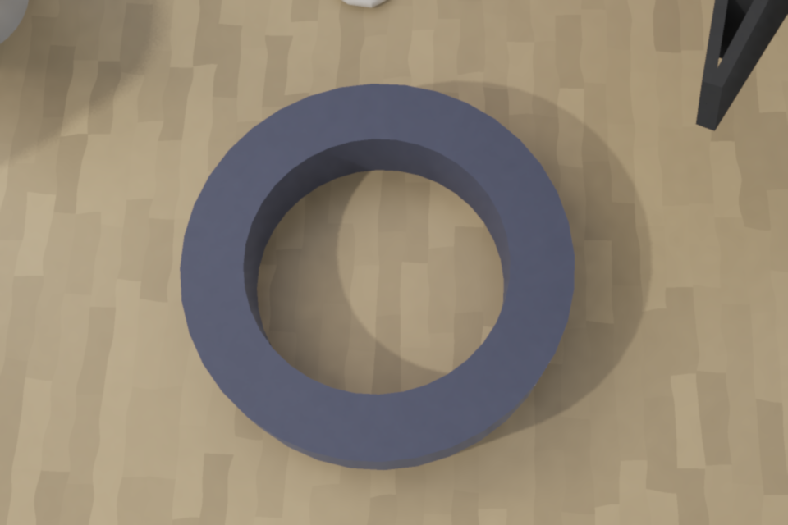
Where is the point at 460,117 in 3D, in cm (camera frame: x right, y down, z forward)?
(2.0, -4.3, 29.2)

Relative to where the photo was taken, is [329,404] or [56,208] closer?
[329,404]

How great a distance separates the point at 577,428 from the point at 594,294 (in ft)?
0.14

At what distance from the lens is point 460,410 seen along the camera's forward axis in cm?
26.6

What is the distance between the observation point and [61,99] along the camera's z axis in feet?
1.06

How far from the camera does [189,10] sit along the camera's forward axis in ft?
1.09

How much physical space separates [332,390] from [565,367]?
72 millimetres

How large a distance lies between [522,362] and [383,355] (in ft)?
0.15

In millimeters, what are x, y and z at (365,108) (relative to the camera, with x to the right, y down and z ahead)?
(-8, -46, 293)

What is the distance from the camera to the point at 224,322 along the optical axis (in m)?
0.28

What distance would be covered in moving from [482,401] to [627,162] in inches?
3.82

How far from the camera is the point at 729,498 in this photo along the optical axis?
280 mm

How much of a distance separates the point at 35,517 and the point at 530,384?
148 millimetres

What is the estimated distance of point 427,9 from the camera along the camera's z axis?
0.33m

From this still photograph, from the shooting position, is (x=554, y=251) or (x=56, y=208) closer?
(x=554, y=251)

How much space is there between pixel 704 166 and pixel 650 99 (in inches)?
1.10

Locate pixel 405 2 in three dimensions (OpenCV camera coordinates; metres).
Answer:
(0.004, -0.088, 0.331)

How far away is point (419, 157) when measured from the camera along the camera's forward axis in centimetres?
29.8

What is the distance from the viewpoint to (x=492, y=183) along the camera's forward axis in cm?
28.5

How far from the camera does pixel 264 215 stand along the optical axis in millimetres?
293
